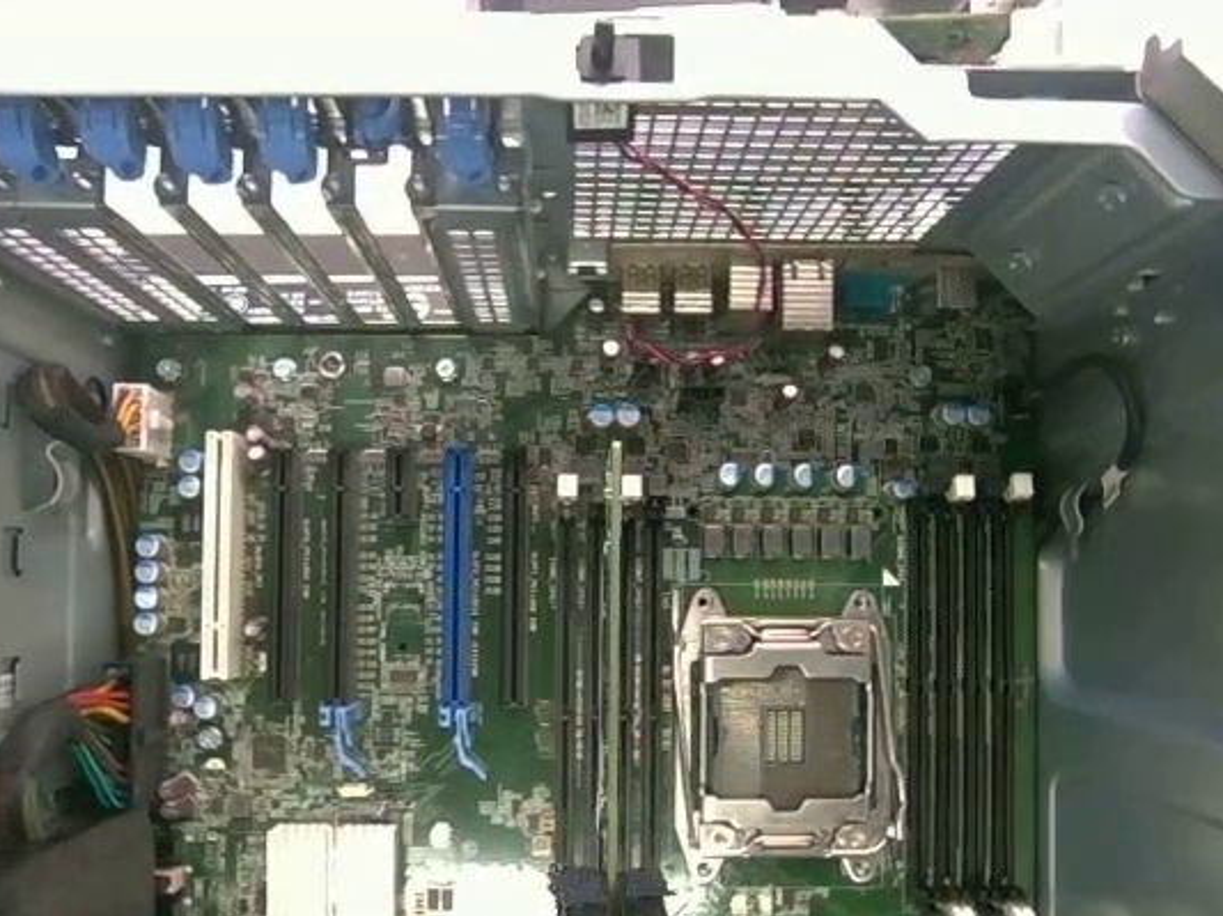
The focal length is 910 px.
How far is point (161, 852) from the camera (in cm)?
31.8
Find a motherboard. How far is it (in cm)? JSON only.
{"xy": [508, 609], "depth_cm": 32.0}
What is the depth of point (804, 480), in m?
0.32
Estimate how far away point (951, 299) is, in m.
0.30
